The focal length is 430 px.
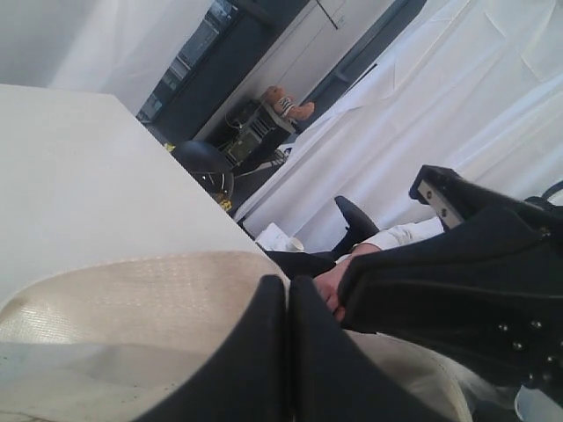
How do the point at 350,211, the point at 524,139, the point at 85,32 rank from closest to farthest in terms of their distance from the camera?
the point at 85,32
the point at 350,211
the point at 524,139

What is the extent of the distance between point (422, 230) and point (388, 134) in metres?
1.058

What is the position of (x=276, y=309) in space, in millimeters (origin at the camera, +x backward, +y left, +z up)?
(-94, 1, -26)

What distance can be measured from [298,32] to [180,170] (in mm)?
1839

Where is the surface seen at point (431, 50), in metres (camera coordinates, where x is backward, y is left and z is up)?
(-2.010, -0.698, 0.651)

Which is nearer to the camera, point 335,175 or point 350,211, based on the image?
point 350,211

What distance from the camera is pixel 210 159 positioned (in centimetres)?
159.1

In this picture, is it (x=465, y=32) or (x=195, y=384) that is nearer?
(x=195, y=384)

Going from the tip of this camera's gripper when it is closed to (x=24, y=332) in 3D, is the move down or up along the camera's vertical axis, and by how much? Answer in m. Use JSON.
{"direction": "down", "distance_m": 0.053}

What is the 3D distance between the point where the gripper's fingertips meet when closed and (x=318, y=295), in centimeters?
2.0

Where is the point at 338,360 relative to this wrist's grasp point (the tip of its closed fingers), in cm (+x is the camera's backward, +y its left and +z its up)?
(4.4, -0.8, 0.2)

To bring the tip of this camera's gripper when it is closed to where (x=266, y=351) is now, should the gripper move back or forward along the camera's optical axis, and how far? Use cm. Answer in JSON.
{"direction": "back", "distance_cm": 4.1}

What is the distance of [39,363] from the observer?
260 millimetres

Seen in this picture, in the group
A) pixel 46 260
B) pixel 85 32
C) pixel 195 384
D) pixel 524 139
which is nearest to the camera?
pixel 195 384

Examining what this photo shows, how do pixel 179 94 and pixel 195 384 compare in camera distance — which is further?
pixel 179 94

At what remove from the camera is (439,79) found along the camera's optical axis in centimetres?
200.5

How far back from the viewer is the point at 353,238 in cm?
110.3

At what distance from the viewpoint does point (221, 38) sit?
2140mm

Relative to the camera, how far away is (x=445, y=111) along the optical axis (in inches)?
78.01

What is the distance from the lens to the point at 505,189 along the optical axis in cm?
196.3

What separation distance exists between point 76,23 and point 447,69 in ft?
5.901

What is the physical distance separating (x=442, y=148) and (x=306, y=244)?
2.588ft

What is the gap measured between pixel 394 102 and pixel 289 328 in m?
2.075

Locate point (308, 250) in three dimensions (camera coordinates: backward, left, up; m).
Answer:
(-2.133, -0.140, -0.290)

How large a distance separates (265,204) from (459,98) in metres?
1.053

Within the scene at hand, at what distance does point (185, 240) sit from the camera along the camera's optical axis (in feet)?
1.574

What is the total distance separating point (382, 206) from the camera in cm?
209.3
